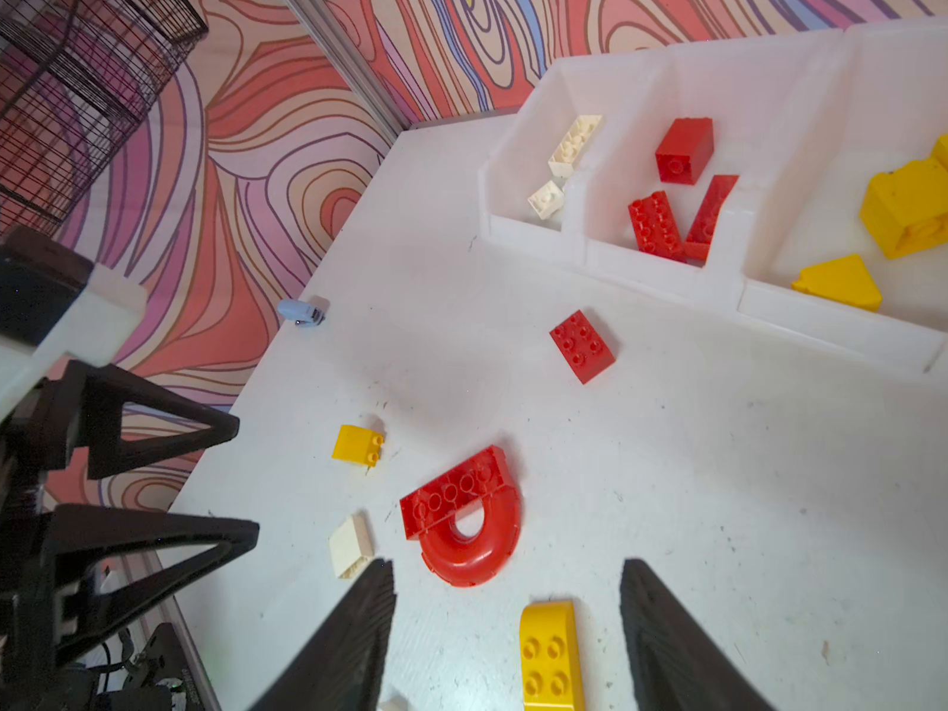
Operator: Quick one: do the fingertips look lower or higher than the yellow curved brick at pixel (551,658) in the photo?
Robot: higher
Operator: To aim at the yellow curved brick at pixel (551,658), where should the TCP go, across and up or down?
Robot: right: 28 mm / down: 170 mm
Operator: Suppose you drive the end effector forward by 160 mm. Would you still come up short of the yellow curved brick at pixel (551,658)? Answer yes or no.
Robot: no
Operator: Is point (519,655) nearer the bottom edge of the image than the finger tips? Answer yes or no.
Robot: yes
